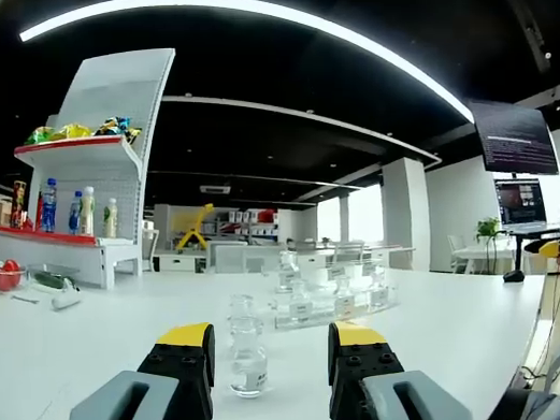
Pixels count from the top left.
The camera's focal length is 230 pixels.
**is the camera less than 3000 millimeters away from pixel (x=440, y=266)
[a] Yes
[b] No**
[b] No

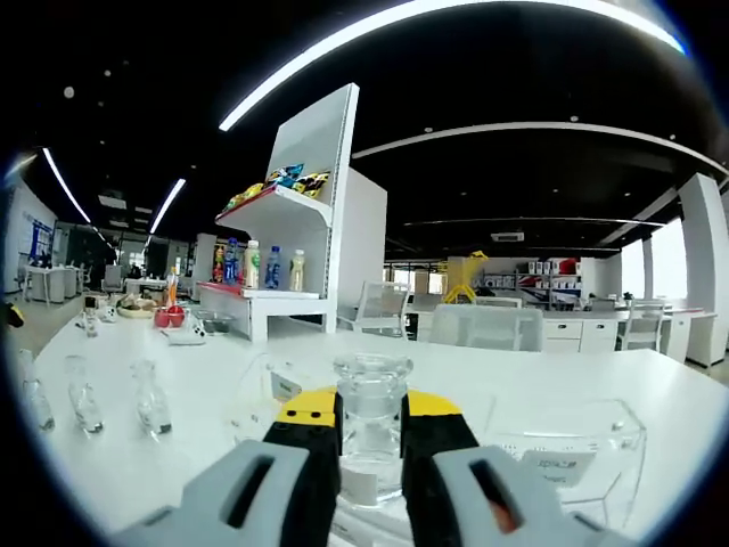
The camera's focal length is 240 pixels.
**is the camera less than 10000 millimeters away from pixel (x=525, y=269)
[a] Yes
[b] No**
[a] Yes

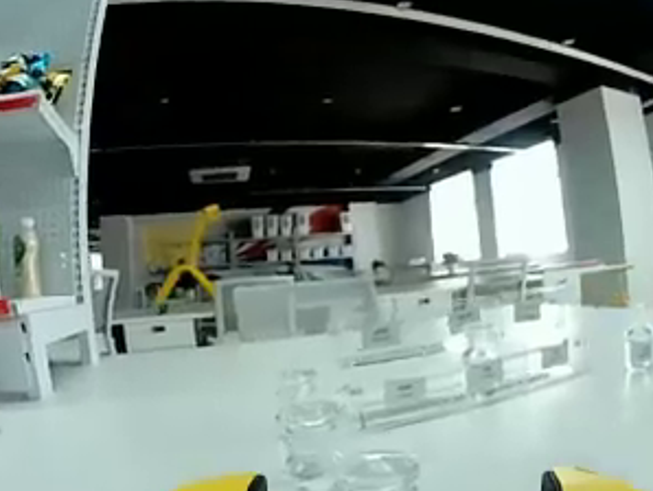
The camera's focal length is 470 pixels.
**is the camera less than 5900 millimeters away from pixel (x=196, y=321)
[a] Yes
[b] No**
[a] Yes

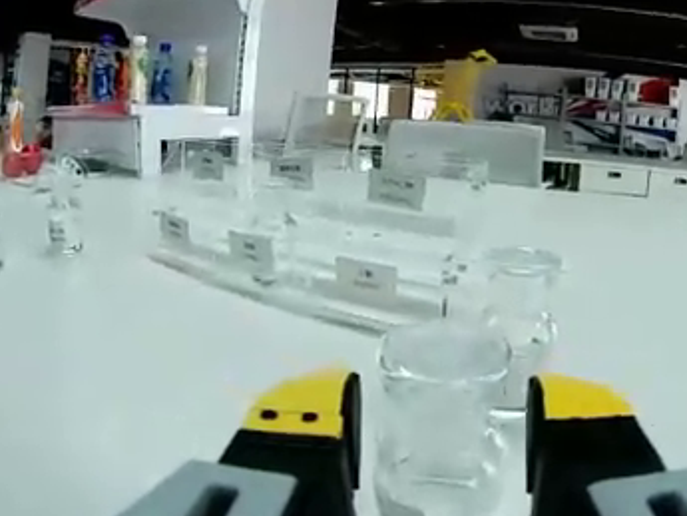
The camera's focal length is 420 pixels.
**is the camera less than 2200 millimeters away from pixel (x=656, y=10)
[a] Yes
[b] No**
[b] No

